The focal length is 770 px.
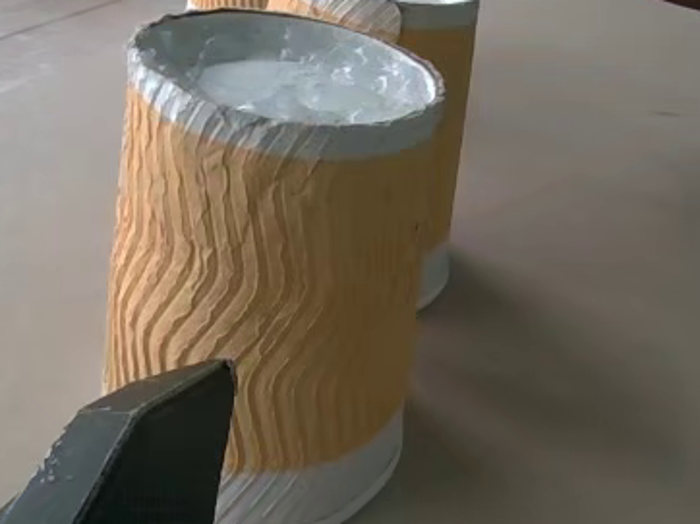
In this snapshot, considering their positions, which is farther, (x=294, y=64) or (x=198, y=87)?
(x=294, y=64)

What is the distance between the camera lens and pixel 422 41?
0.645ft

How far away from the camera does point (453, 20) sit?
0.201 meters

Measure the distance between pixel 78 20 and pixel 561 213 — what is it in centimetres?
23.9

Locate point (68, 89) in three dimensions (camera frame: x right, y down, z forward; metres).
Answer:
(-0.107, -0.065, 0.313)

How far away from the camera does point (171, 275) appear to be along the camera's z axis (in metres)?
0.138

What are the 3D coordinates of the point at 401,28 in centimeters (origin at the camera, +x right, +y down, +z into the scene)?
(1.3, -5.7, 19.3)

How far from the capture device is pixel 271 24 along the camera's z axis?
0.161m

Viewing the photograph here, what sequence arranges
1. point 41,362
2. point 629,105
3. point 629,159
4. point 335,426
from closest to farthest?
point 335,426 < point 41,362 < point 629,159 < point 629,105

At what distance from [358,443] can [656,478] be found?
80mm

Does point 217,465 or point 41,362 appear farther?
point 41,362

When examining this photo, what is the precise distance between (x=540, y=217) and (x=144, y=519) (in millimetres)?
239

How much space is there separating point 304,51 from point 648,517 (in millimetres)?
128

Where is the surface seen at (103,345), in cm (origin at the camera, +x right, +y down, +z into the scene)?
(-5.9, 2.1, 19.1)

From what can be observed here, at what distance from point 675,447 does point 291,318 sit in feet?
0.381

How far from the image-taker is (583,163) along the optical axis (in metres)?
0.339

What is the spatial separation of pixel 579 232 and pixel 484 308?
0.073m

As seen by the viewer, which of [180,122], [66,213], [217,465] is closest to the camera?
[217,465]

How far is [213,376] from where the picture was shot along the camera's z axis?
98mm

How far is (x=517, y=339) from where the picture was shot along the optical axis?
0.221 m

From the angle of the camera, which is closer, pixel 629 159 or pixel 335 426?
pixel 335 426

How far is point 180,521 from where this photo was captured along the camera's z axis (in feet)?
0.267

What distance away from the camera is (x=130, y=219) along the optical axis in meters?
0.142
